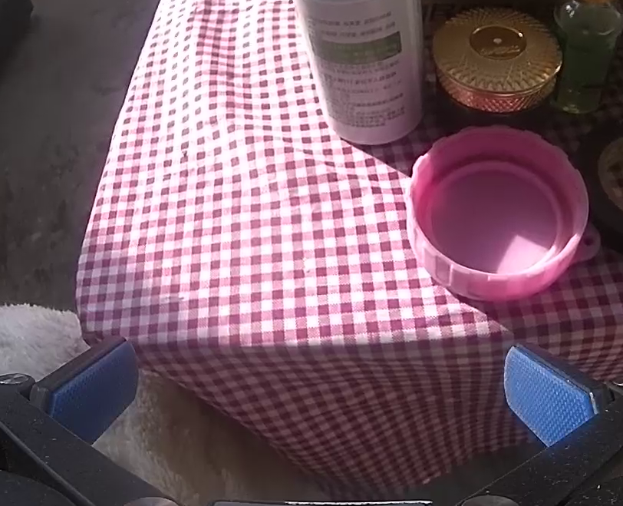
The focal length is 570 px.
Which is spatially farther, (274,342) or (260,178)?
(260,178)

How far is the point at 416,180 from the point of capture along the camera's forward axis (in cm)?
21.2

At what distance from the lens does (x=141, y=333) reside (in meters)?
0.224

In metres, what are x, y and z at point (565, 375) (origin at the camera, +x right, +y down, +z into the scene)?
(0.049, 0.025, 0.103)

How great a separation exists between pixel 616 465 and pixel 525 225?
151 millimetres

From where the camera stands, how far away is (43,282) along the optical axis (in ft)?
2.641

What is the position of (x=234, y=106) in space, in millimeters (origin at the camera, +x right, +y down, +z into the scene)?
(-38, -71, 271)

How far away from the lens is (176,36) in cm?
31.3

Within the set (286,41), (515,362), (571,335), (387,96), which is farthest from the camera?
(286,41)

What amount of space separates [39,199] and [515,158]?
85.6cm

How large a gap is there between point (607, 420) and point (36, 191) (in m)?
0.972

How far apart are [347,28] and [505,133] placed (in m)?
0.075

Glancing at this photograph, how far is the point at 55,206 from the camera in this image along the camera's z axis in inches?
34.28

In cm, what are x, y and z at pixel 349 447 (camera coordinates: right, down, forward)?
(2.0, 10.6, 30.2)

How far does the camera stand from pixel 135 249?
245 millimetres

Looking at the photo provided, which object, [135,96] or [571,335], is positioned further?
[135,96]

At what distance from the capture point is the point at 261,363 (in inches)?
8.72

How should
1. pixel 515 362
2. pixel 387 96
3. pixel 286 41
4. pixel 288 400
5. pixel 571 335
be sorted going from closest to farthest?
pixel 515 362 < pixel 571 335 < pixel 387 96 < pixel 288 400 < pixel 286 41

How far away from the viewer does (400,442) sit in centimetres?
29.8

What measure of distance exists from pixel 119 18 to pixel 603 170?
1.137m

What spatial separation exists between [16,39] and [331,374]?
1.224 m

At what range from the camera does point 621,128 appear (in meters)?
0.213
